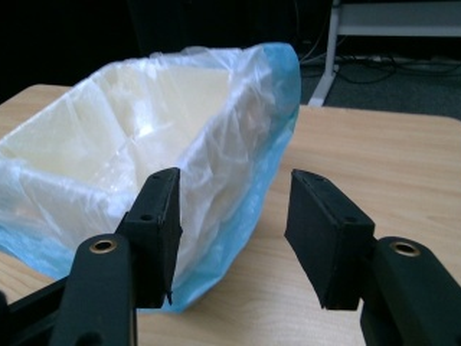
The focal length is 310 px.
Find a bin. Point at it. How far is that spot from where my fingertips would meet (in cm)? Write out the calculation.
Where the fingertips would meet: at (233, 191), depth ≈ 11.2 cm
Bin: at (120, 137), depth ≈ 31.1 cm
Forward = object depth − fingertip depth = 31.1 − 11.2 = 19.9 cm
Right of the fingertips ≈ -9.6 cm
Down from the fingertips ≈ -4.1 cm
Total distance = √(forward² + right² + down²) = √(19.9² + (-9.6)² + (-4.1)²) = 22.5 cm
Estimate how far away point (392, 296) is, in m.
0.058
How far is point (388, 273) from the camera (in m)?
0.061
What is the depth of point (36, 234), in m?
0.213
